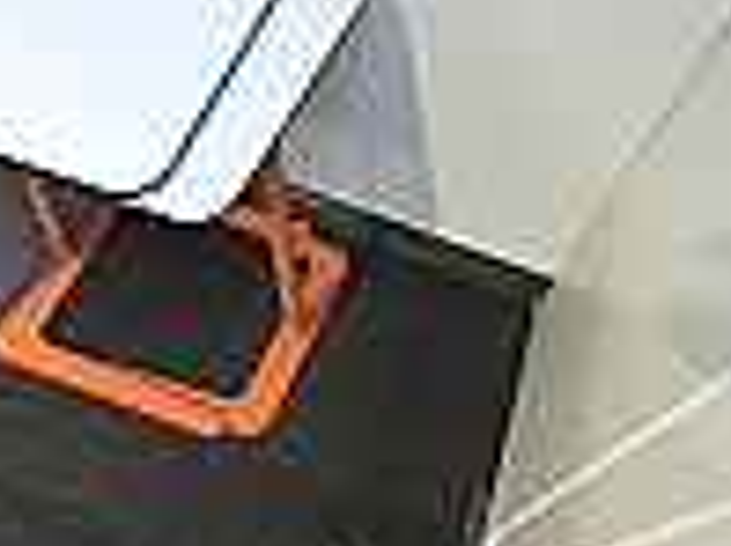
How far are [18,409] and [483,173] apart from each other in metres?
0.88

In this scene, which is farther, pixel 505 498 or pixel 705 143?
pixel 505 498

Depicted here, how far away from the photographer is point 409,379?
1288 mm

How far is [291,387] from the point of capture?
124.4 cm

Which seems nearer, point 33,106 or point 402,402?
point 33,106

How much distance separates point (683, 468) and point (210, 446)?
0.83 m

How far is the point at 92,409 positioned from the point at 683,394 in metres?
0.96

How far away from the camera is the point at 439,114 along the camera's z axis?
111.7 cm

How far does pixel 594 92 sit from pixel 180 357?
84.1 cm

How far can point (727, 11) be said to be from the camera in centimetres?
82.1

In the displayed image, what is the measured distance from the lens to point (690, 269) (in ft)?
2.27

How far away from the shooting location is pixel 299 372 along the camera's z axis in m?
1.26

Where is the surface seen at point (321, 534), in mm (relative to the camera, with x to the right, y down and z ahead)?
(-71, 438, 1106)

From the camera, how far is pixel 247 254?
4.543ft

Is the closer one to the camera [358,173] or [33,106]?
[33,106]

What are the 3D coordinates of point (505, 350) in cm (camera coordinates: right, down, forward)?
(29.6, 16.3, 135.8)

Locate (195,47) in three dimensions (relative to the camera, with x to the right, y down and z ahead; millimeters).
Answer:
(-170, -231, 719)

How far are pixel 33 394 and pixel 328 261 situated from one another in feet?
1.88

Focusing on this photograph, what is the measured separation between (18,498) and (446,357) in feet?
2.48

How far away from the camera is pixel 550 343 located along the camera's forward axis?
1202 millimetres

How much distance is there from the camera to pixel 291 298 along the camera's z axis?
3.851 feet
